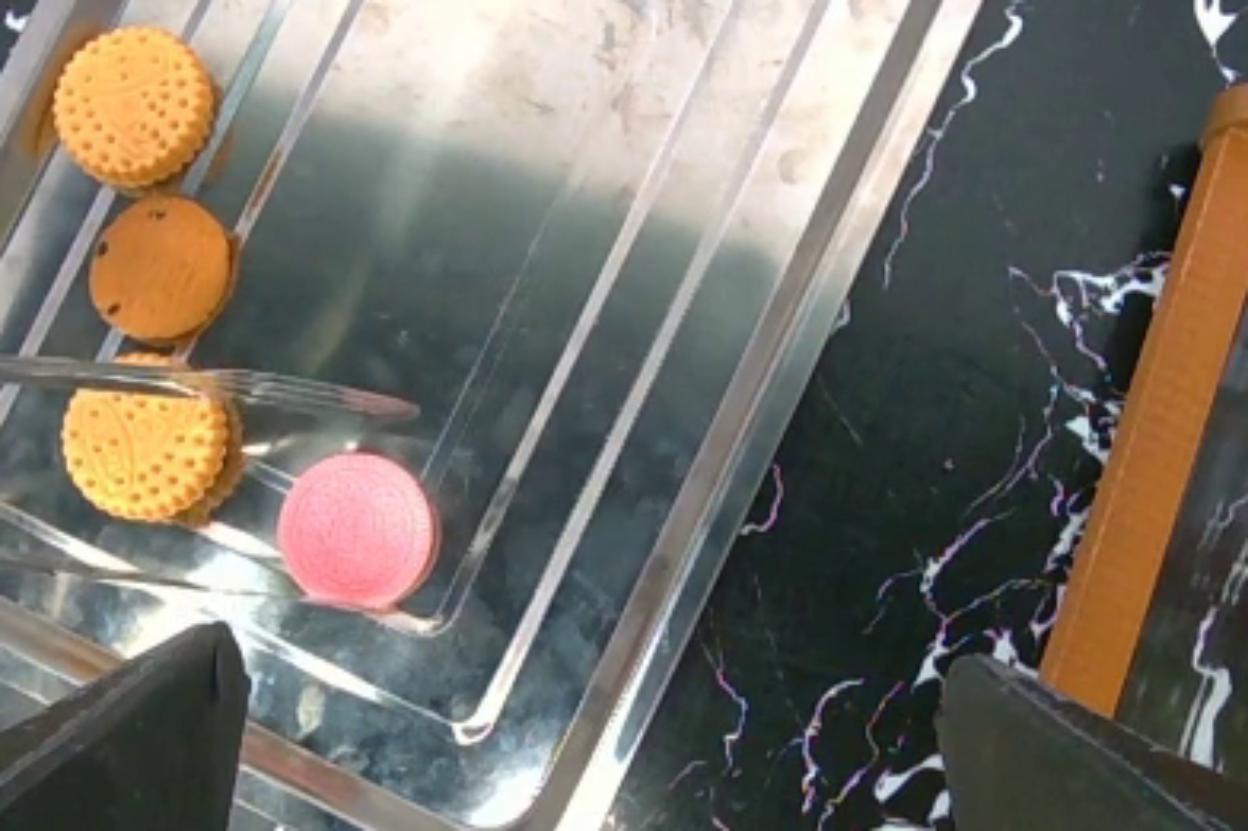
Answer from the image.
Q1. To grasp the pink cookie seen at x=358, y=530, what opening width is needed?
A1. 0.046 meters

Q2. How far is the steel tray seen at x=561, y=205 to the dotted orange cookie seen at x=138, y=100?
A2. 0.129 meters

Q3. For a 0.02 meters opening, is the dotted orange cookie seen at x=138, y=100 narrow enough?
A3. no

